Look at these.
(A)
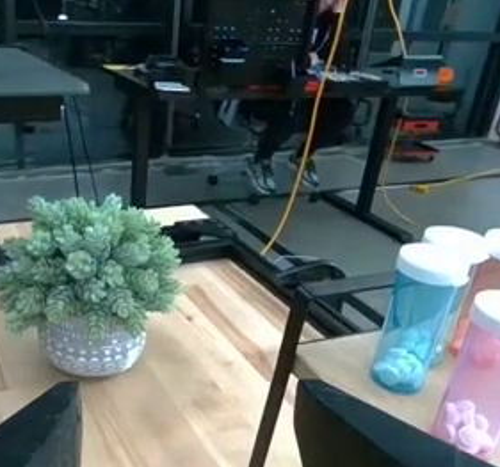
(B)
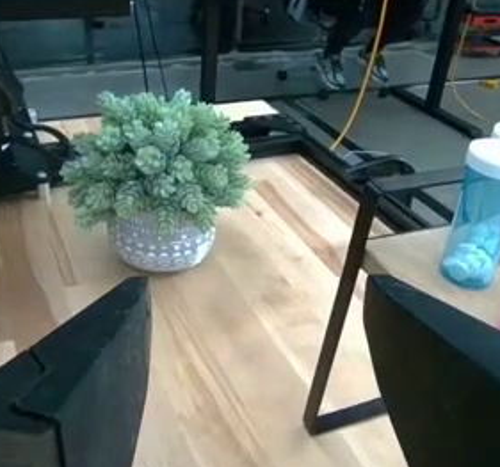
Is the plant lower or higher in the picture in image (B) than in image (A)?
Higher
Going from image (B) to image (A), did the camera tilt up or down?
Up
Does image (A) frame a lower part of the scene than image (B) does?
No
